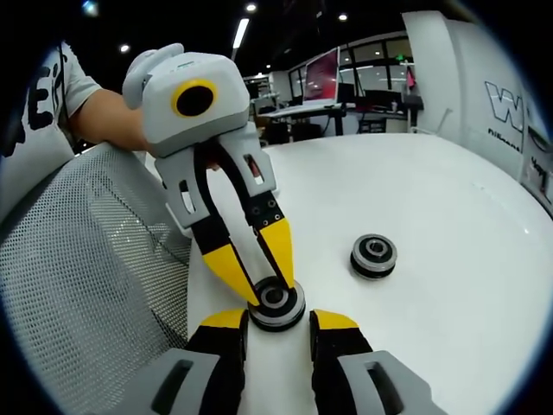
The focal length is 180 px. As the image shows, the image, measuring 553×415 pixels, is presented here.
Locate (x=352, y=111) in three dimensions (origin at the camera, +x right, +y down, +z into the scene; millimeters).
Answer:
(811, -1184, 1620)

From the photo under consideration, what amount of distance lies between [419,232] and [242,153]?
20.4 centimetres

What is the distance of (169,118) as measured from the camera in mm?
76

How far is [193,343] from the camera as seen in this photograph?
6.1 cm

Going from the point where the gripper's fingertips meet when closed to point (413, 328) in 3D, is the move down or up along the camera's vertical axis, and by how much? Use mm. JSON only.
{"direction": "down", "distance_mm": 21}

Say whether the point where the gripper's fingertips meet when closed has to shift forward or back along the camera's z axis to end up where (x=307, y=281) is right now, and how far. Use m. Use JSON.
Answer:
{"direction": "forward", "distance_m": 0.022}

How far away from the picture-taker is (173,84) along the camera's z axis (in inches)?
2.57

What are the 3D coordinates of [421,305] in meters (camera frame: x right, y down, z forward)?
(0.117, 0.071, 0.103)

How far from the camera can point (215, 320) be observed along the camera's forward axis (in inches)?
3.29

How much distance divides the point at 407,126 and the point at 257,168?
2381mm

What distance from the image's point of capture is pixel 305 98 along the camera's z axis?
2.410ft

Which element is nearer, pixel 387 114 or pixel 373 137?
pixel 373 137

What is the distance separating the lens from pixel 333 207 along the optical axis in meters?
0.23

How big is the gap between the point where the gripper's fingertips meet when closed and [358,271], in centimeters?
6.6

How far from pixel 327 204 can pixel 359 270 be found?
0.12m

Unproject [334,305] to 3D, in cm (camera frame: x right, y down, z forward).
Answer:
(4.3, 6.7, 12.5)

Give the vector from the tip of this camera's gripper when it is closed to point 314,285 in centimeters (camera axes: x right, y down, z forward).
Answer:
(2.6, -0.6, 1.8)

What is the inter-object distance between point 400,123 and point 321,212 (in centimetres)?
221.6

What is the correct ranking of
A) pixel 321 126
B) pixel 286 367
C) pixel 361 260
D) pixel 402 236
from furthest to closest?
pixel 321 126
pixel 402 236
pixel 361 260
pixel 286 367

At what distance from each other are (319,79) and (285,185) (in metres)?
0.61

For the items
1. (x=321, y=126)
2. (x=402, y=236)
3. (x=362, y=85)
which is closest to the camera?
(x=402, y=236)

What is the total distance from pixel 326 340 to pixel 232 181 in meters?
0.12

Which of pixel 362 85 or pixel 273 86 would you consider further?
pixel 273 86

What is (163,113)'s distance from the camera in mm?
72

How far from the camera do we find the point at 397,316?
10.4 centimetres

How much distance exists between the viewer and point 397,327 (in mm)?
97

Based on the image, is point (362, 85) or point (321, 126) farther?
point (362, 85)
